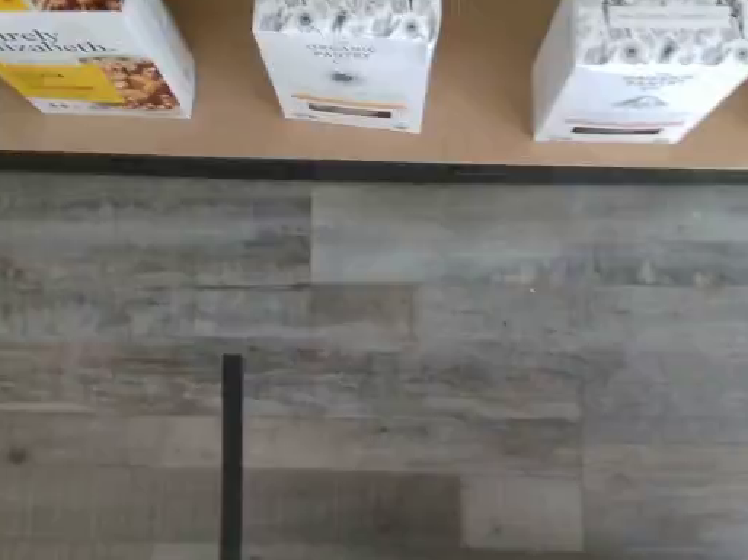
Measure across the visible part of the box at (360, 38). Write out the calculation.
Actual size ≈ 12.2 cm
Endpoints: (253, 28), (434, 45)
Size in pixels = √((434 − 253)² + (45 − 28)²) = 182 px
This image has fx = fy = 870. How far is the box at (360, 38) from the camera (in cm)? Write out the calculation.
Distance from the camera = focal length × actual size ÷ size in pixels = 870 × 12.2 ÷ 182 = 58.3 cm
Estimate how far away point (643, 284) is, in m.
0.805
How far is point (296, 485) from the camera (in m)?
0.793
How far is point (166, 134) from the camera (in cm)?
76.9
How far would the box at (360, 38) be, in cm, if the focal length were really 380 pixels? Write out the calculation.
Distance from the camera = focal length × actual size ÷ size in pixels = 380 × 12.2 ÷ 182 = 25.5 cm
